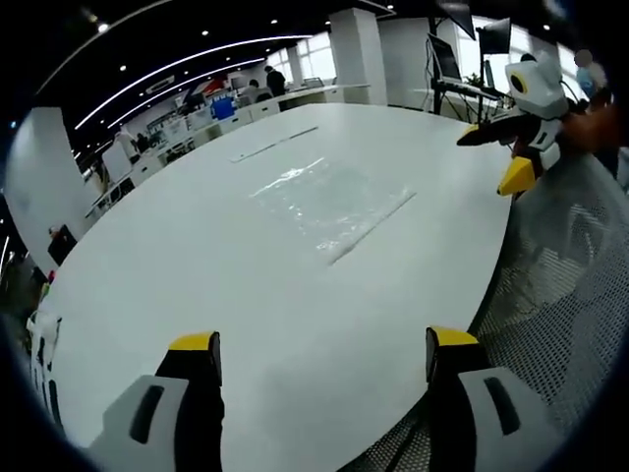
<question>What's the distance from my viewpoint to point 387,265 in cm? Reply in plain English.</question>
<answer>The camera is 19.6 cm from point 387,265.</answer>
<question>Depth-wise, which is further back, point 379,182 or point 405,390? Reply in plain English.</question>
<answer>I think point 379,182.</answer>
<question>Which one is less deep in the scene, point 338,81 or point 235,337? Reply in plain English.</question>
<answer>Point 235,337 is closer.</answer>
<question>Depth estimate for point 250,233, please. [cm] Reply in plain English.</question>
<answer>About 26.8 cm from the camera.</answer>
